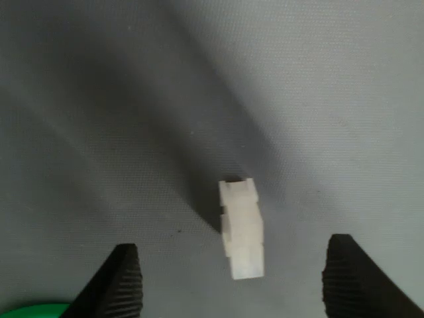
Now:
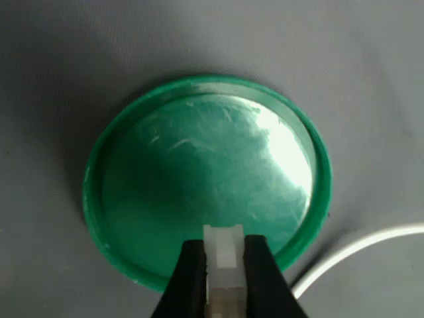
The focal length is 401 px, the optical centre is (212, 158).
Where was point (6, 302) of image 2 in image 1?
out of view
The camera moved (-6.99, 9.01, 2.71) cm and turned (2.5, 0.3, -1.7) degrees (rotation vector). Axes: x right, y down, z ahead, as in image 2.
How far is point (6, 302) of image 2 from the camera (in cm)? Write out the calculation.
In image 1: out of view, so can't triangulate
Depth ~ 16.5 cm
